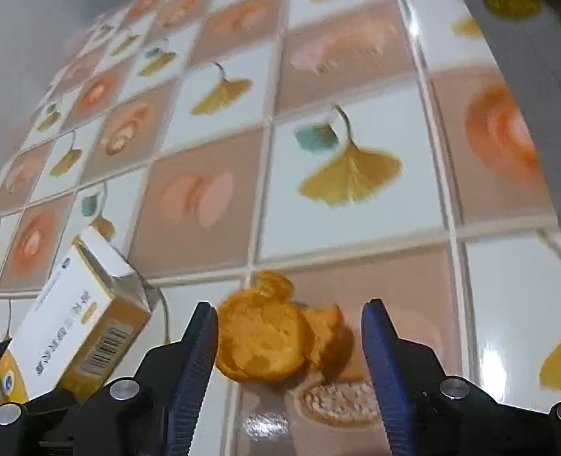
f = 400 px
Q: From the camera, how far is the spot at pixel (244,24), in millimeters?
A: Maybe 318 mm.
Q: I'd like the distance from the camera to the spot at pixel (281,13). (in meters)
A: 0.300 m or so.
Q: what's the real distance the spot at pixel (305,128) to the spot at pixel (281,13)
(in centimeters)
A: Just about 14.8 cm.
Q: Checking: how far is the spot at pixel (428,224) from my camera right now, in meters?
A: Depth: 0.156 m.
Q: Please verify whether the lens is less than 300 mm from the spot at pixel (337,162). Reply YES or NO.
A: YES.
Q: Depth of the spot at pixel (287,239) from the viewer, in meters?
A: It's roughly 0.186 m from the lens.
